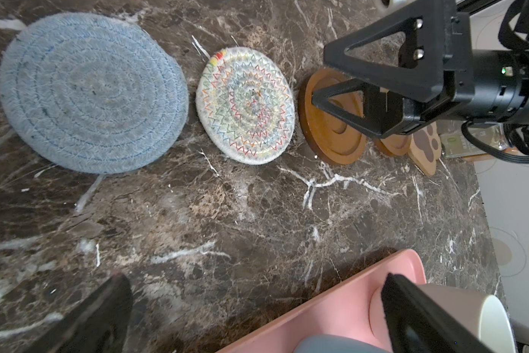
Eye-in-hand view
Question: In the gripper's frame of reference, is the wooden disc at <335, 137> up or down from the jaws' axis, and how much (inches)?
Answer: Move the gripper 1.5 inches down.

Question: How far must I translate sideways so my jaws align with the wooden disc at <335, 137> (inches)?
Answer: It's 3.6 inches right.

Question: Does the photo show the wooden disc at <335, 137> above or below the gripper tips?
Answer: The wooden disc at <335, 137> appears above the gripper tips in the photo.

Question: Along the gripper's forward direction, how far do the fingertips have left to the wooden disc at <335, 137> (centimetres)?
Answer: I'd say 20.3 centimetres.

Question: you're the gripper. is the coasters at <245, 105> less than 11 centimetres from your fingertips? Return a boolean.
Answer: false

